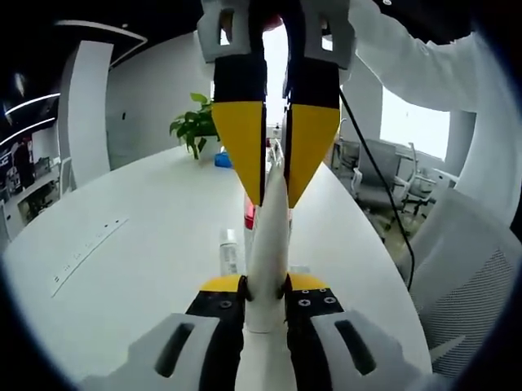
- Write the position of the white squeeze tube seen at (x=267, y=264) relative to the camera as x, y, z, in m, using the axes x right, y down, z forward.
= (0.001, 0.035, 0.082)
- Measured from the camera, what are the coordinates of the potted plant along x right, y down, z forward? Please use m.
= (-0.334, -0.321, 0.739)
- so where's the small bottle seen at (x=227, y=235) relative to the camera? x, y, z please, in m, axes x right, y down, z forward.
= (-0.063, 0.069, 0.283)
